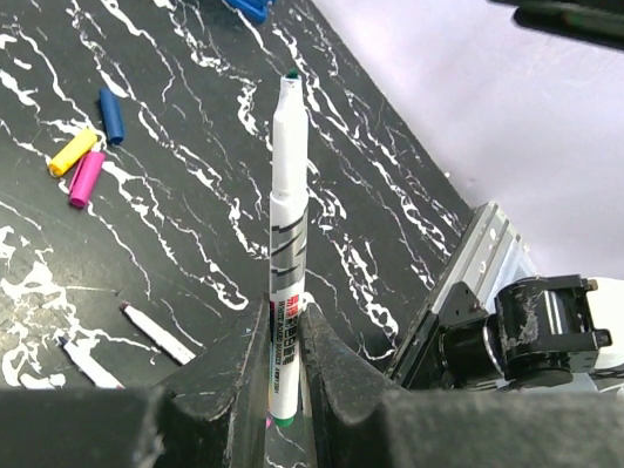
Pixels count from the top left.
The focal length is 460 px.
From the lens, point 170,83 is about 0.402 meters away.
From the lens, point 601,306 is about 0.376 meters away.
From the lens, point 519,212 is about 0.675 meters away.
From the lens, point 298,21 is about 0.570 meters away.
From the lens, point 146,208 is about 0.338 meters away.
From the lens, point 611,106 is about 0.560 meters away.
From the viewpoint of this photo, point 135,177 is 0.342 meters away.
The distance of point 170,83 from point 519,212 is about 0.511 meters.
